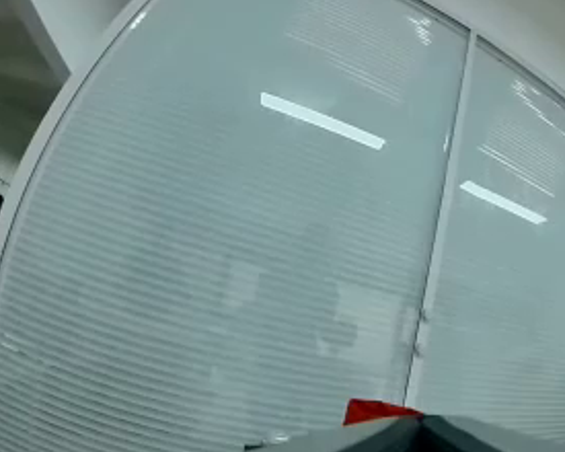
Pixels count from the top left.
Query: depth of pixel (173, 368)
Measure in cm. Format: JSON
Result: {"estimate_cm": 69.3}
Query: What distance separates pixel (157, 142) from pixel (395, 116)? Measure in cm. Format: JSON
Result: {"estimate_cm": 65.7}
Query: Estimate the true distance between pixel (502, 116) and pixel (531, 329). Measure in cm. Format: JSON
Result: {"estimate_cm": 82.6}
